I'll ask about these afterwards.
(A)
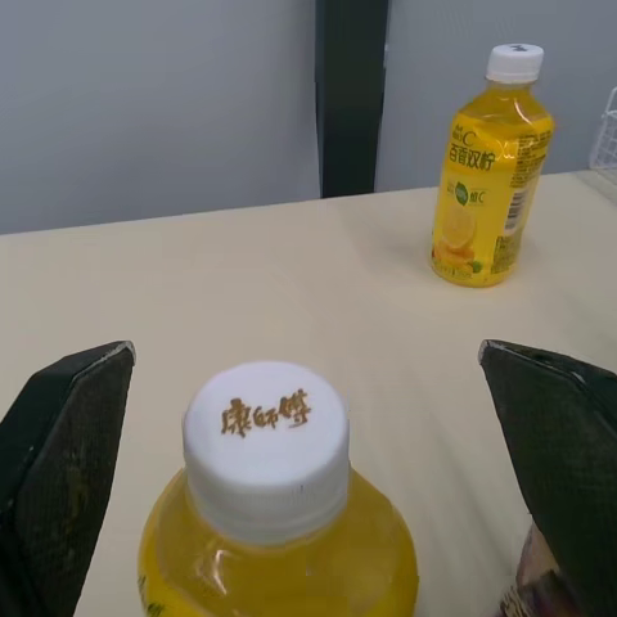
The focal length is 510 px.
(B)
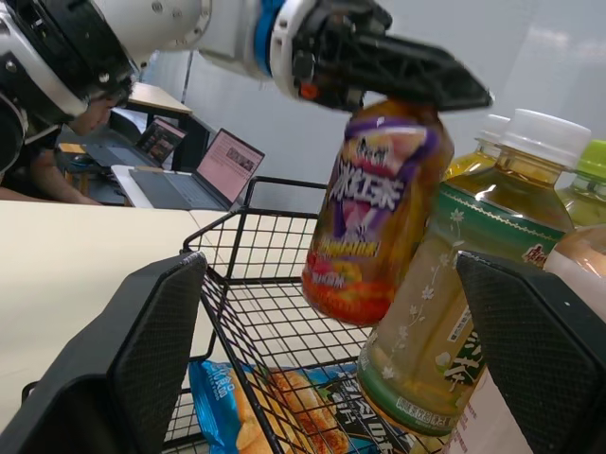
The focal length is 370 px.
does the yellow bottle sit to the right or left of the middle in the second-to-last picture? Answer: right
